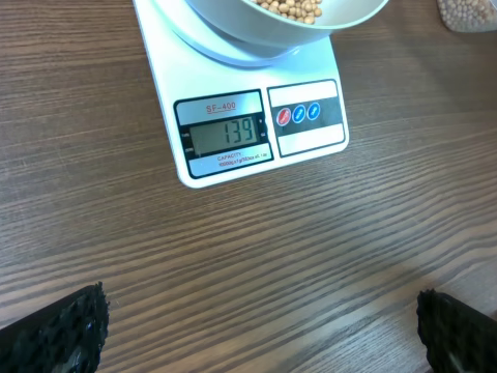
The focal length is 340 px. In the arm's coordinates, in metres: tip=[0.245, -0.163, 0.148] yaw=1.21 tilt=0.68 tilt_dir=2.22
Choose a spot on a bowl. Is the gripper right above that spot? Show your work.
Bowl: pixel (257, 26)
Spot straight below the gripper: (180, 255)
Error right in the image ≈ 0.022 m
Error up in the image ≈ 0.133 m
Image right, in the arm's axes = (cos(yaw), sin(yaw)) = (cos(1.21), sin(1.21)) = (0.353, 0.936)
Image up, in the arm's axes = (-sin(yaw), cos(yaw)) = (-0.936, 0.353)
Move = error right · image right + error up · image up = 0.022 · (0.353, 0.936) + 0.133 · (-0.936, 0.353) = (-0.117, 0.068) m
Target = tip + move = (0.245, -0.163) + (-0.117, 0.068) = (0.128, -0.095) m
Length of the move = √((-0.117)² + 0.068²) = 0.135 m
Lined up (within 0.02 m)? 0.135 ≥ 0.02, so no
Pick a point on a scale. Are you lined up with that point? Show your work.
Scale: pixel (253, 99)
Spot straight below the gripper: (180, 255)
Error right in the image ≈ 0.045 m
Error up in the image ≈ 0.116 m
Image right, in the arm's axes = (cos(yaw), sin(yaw)) = (cos(1.21), sin(1.21)) = (0.353, 0.936)
Image up, in the arm's axes = (-sin(yaw), cos(yaw)) = (-0.936, 0.353)
Move = error right · image right + error up · image up = 0.045 · (0.353, 0.936) + 0.116 · (-0.936, 0.353) = (-0.093, 0.083) m
Target = tip + move = (0.245, -0.163) + (-0.093, 0.083) = (0.152, -0.080) m
Length of the move = √((-0.093)² + 0.083²) = 0.125 m
Lined up (within 0.02 m)? 0.125 ≥ 0.02, so no
